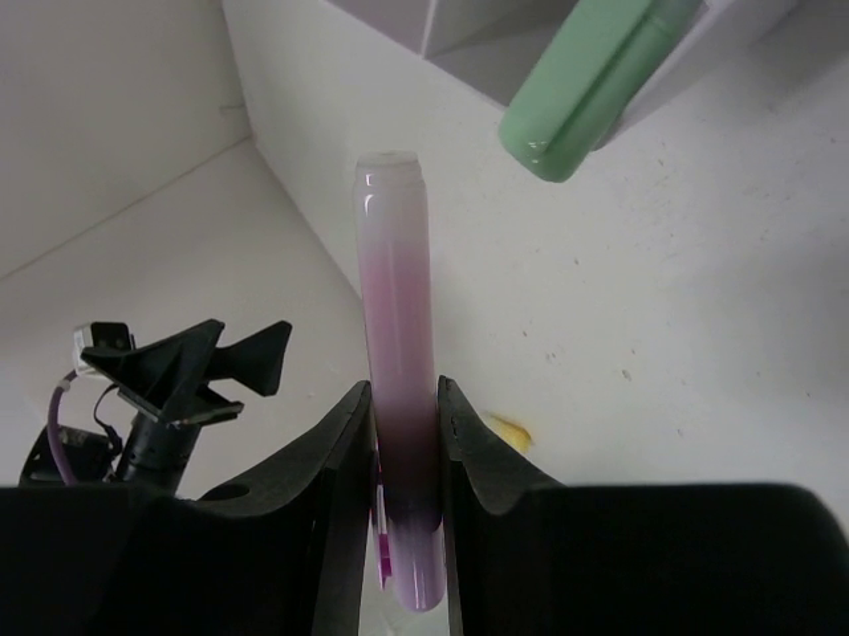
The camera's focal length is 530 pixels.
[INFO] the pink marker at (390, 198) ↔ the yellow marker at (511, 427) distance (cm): 52
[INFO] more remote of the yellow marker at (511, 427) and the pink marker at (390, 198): yellow marker
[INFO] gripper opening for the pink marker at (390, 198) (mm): 14
